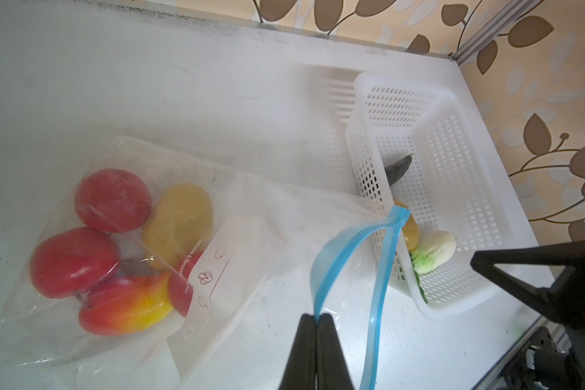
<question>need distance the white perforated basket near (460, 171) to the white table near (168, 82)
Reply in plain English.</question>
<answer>They're about 53.2 cm apart.</answer>
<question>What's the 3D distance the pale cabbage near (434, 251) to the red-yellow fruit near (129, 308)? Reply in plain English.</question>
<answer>Straight line: 40.5 cm.</answer>
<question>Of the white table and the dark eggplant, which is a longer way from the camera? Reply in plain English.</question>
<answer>It would be the dark eggplant.</answer>
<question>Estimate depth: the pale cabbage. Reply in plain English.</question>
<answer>The camera is 37.6 cm from the pale cabbage.</answer>
